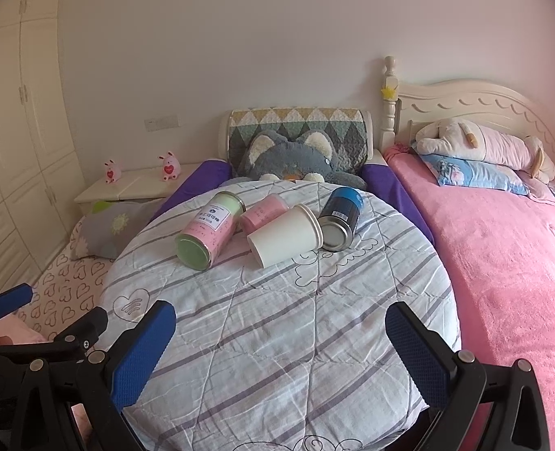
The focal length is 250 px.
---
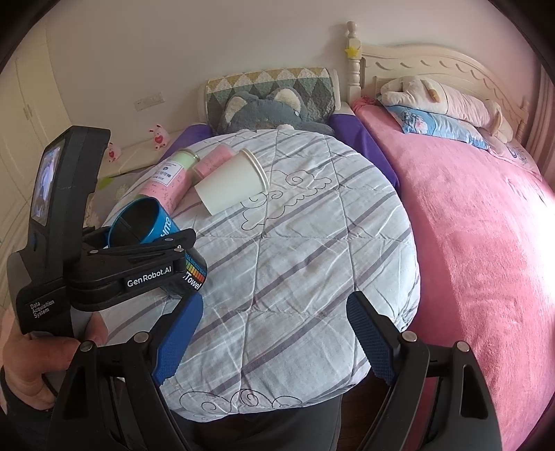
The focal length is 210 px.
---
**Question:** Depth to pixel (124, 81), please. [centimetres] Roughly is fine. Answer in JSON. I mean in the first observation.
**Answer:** {"answer_cm": 120}

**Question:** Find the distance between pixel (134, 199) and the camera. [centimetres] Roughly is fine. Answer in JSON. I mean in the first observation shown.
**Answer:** {"answer_cm": 125}

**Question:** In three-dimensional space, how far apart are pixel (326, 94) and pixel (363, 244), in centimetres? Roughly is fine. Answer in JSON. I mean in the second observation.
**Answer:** {"answer_cm": 97}

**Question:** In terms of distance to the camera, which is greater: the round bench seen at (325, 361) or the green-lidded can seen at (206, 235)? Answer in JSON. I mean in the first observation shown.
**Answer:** {"answer": "green-lidded can"}

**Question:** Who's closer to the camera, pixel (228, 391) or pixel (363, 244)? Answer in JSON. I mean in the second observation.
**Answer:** {"answer": "pixel (228, 391)"}

